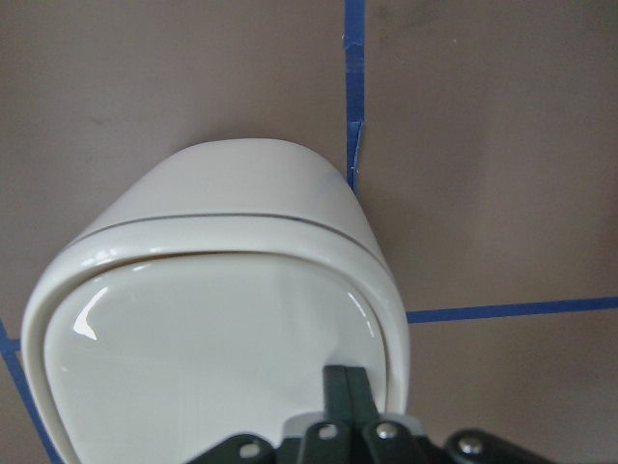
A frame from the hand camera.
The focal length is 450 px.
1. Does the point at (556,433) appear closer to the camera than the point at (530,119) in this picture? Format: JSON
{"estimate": false}
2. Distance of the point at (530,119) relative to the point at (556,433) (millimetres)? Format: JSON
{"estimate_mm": 268}
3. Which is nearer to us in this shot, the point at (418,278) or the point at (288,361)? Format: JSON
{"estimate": "point at (288,361)"}
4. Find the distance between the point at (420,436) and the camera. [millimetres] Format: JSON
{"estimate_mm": 119}
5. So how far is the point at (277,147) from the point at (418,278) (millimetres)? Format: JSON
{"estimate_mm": 132}
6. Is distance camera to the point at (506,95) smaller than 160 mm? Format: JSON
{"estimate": false}
